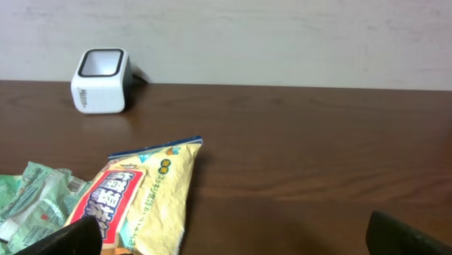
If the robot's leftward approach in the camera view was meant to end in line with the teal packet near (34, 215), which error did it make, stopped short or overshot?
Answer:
stopped short
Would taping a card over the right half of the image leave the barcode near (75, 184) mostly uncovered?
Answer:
yes
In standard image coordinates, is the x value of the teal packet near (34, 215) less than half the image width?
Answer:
yes
